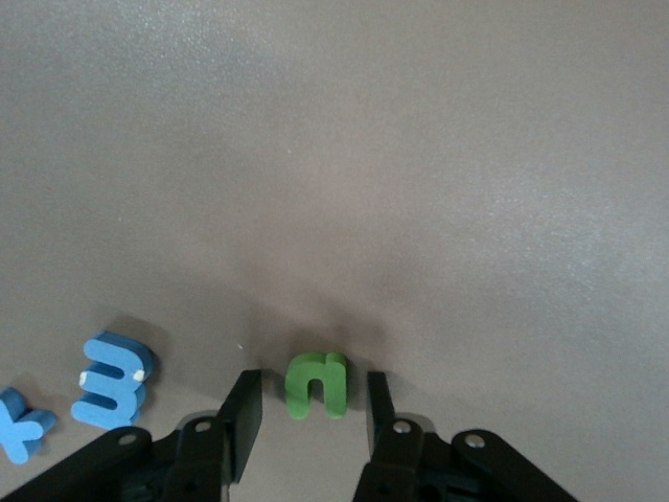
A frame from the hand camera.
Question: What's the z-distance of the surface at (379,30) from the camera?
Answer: 13.1 centimeters or so.

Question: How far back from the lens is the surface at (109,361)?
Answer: 15.1 centimeters.

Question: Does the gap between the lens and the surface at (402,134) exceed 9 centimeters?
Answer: Yep

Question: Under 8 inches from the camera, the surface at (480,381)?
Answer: Yep

